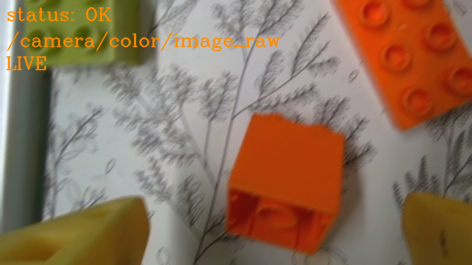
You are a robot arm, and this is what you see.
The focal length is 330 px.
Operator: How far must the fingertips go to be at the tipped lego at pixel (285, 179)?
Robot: 0.9 cm
